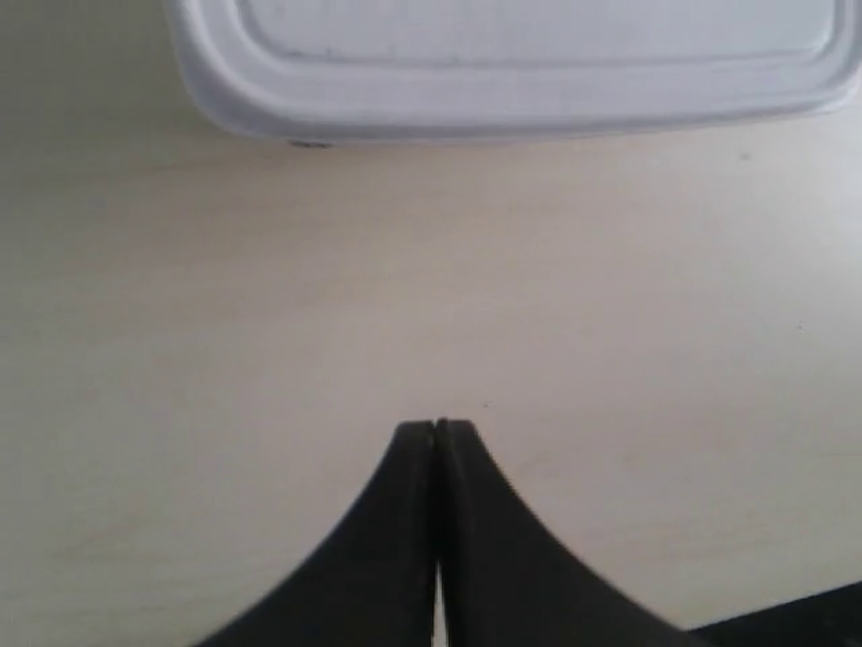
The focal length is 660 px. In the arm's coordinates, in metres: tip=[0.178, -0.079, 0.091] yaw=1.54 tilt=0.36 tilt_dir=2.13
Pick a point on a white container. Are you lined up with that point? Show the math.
White container: pixel (303, 70)
Going straight down, the gripper lands at: (340, 342)
Error right in the picture ≈ -0.016 m
Error up in the picture ≈ 0.075 m
Picture right, in the arm's axes = (cos(yaw), sin(yaw)) = (cos(1.54), sin(1.54)) = (0.031, 1.000)
Picture up, in the arm's axes = (-sin(yaw), cos(yaw)) = (-1.000, 0.031)
Move = error right * picture right + error up * picture up = -0.016 * (0.031, 1.000) + 0.075 * (-1.000, 0.031) = (-0.075, -0.014) m
Target = tip + move = (0.178, -0.079) + (-0.075, -0.014) = (0.103, -0.093) m
Distance to move = sqrt((-0.075)^2 + (-0.014)^2) = 0.076 m
Lined up (within 0.02 m)? 0.076 >= 0.02, so no
